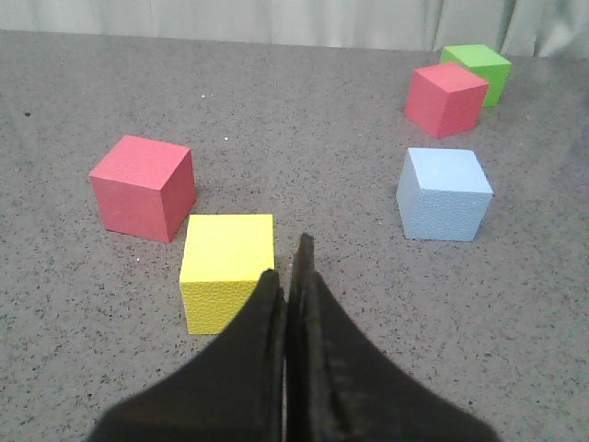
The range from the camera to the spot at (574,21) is 701 mm.
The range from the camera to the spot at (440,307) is 350 mm.
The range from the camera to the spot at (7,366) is 299 mm.
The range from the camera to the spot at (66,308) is 335 mm.
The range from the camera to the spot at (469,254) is 394 mm.
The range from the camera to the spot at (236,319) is 94 mm.
